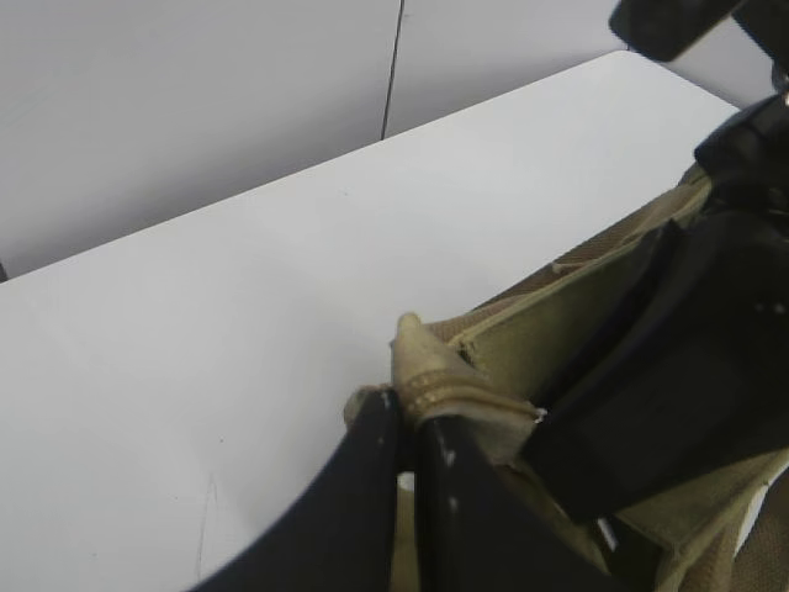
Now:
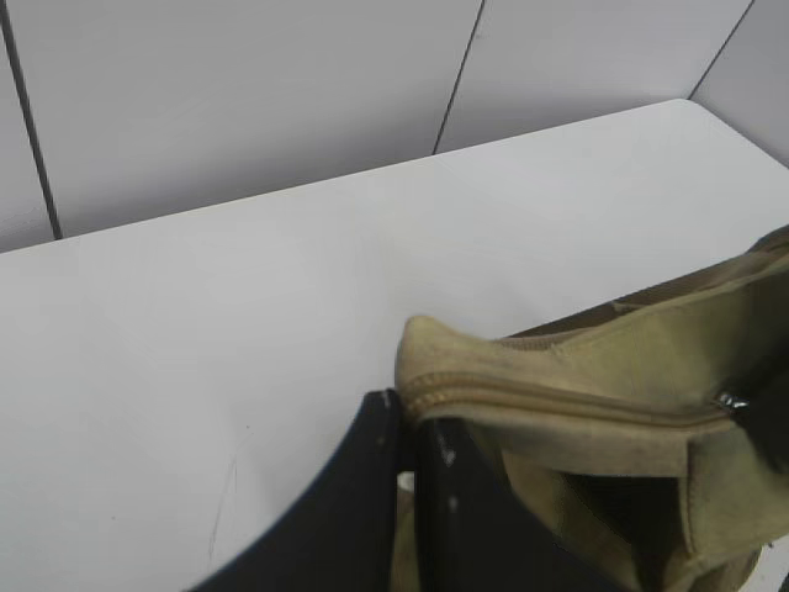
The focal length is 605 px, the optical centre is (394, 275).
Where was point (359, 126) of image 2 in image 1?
[300, 122]
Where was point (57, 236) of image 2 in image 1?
[4, 277]
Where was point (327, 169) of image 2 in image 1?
[275, 170]
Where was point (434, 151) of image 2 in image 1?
[382, 133]
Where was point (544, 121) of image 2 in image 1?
[486, 92]
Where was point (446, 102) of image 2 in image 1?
[385, 86]
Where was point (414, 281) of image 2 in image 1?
[375, 268]
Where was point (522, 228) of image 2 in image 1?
[476, 200]
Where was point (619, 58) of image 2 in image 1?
[550, 19]
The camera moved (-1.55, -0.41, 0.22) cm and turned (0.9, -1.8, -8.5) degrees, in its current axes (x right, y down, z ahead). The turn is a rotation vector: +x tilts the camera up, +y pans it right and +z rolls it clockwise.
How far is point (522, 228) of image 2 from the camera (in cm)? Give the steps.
Match in image 1: (476, 200)
Lens distortion: small
Without the rotation = (476, 200) rotated by (-0.9, 1.8, 8.5) degrees = (505, 224)
Shift in x = 505 - 522 = -17 px
Pixels from centre = 505 - 394 = 111 px
Depth = (focal length · move right - pixels from centre · move ahead) / shift = (605 · (-1.55) - 111 · 0.22) / (-17) = (-937.75 - 24.42) / (-17) = -962.17 / (-17) = 56.6 cm
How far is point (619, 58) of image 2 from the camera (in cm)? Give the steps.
Match in image 1: (550, 19)
Lens distortion: small
Without the rotation = (550, 19) rotated by (-0.9, 1.8, 8.5) degrees = (605, 55)
Shift in x = 605 - 619 = -14 px
Pixels from centre = 605 - 394 = 211 px
Depth = (focal length · move right - pixels from centre · move ahead) / shift = (605 · (-1.55) - 211 · 0.22) / (-14) = (-937.75 - 46.42) / (-14) = -984.17 / (-14) = 70.3 cm
